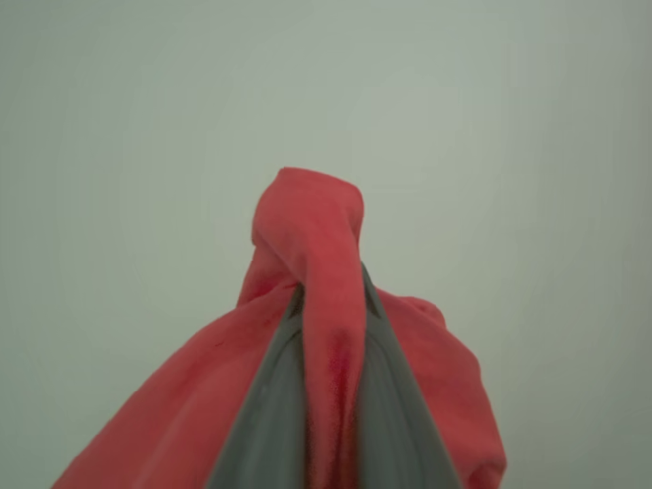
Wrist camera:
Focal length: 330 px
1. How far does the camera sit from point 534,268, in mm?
573 mm
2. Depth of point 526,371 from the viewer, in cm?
60.2 cm
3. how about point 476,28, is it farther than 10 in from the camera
yes
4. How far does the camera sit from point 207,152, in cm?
41.5 cm
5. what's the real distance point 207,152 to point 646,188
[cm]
75.5 cm
